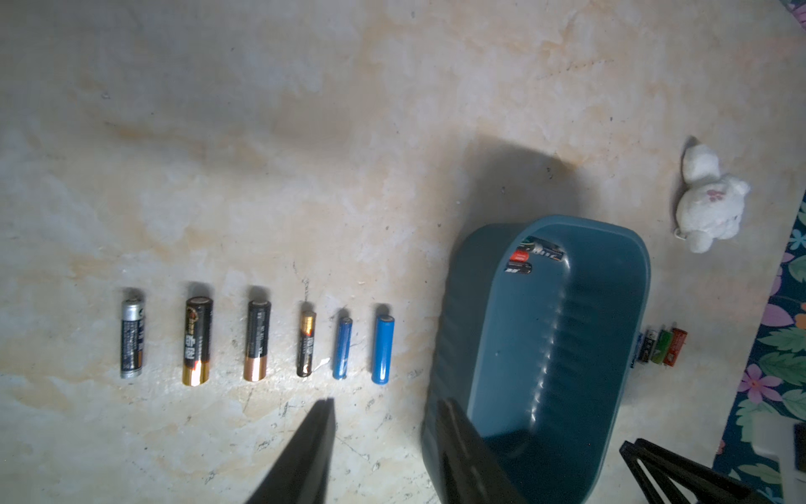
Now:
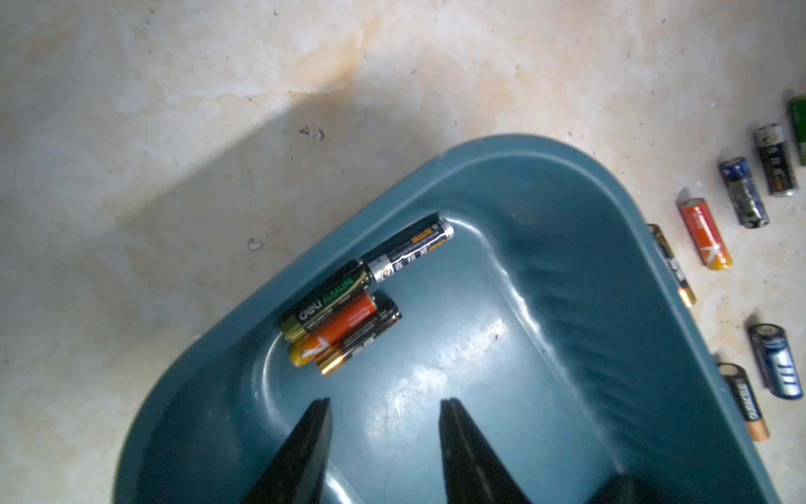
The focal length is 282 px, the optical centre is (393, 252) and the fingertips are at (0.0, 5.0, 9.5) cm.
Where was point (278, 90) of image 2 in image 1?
[553, 146]
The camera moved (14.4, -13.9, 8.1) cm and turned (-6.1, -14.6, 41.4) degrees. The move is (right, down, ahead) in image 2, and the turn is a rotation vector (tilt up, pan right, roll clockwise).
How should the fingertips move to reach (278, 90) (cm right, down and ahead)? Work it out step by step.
Same point in image 1: (553, 146)
Lens distortion: small
With the camera's turn undone = (553, 146) rotated by (6.1, 14.6, -41.4) degrees = (516, -36)
Disparity in x = 516 - 278 = 238 px
Pixels from centre = 516 - 393 = 123 px
Depth = (focal length * move right - pixels from centre * move ahead) / disparity = (282 * 14.4 - 123 * 8.1) / 238 = (4060.8 - 996.3) / 238 = 3064.5 / 238 = 12.9 cm
Right of the camera: about -5.3 cm
Down from the camera: about -6.9 cm
From the fingertips = (right, down, depth) - fingertips = (-5.3, -6.9, 12.9) - (0.0, 5.0, 9.5) = (-5.3, -11.9, 3.4) cm
Between the fingers? no
